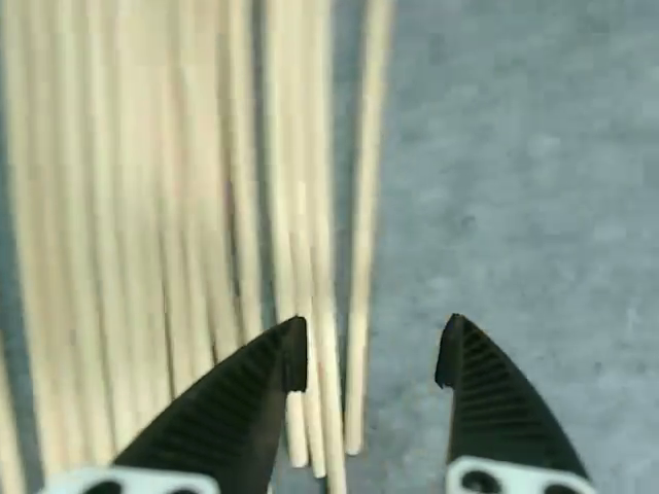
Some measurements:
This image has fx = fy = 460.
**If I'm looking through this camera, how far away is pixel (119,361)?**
14.3 centimetres.

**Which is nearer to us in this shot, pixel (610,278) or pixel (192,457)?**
Pixel (192,457).

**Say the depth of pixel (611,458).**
16.8 centimetres.

